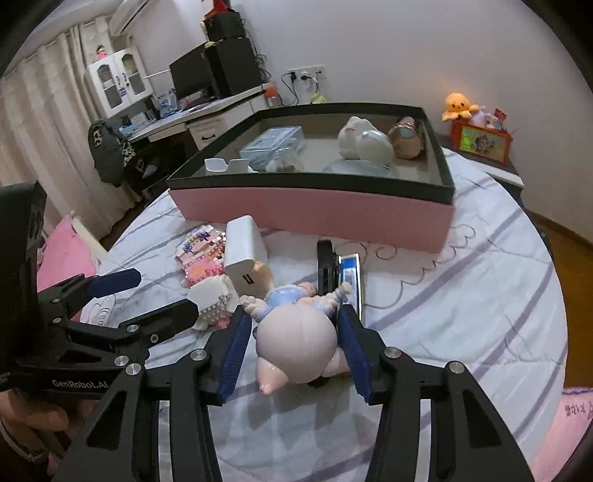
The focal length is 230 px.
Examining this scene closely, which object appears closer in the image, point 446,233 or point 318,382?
point 318,382

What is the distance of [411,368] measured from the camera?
0.063m

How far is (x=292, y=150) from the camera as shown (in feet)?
0.689

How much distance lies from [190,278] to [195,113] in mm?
1246

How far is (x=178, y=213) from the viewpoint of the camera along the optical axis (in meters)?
0.276

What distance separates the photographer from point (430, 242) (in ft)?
0.492

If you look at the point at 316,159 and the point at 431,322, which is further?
the point at 316,159

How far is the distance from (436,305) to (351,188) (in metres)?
0.098

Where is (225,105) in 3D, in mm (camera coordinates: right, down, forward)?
(-339, -762, 954)

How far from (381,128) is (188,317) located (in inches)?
13.56

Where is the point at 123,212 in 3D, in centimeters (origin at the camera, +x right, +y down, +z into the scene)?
(-187.5, -46.8, 201.6)

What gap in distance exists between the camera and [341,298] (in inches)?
4.65

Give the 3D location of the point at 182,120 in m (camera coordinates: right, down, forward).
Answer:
(-0.651, -0.792, 1.075)

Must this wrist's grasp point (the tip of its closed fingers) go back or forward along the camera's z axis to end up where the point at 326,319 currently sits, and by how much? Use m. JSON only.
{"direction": "back", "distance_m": 0.030}

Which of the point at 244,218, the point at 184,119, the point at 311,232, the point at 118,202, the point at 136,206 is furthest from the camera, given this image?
the point at 136,206

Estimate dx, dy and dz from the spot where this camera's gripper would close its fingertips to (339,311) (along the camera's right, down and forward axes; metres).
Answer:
(0.023, -0.008, -0.020)

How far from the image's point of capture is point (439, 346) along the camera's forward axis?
109 mm

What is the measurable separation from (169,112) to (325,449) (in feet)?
8.159

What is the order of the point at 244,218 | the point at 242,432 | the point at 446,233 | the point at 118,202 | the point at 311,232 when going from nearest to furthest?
the point at 242,432 < the point at 446,233 < the point at 244,218 < the point at 311,232 < the point at 118,202

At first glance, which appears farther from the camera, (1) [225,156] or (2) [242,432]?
(1) [225,156]

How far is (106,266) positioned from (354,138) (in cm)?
36.4

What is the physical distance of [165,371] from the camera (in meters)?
0.066

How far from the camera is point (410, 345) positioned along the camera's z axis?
0.380 feet

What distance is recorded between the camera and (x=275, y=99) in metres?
1.184

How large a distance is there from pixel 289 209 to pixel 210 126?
1.164 metres

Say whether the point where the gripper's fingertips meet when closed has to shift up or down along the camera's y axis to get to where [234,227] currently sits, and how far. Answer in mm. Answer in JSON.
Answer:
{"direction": "up", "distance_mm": 57}

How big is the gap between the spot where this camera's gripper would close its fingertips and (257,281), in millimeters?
39
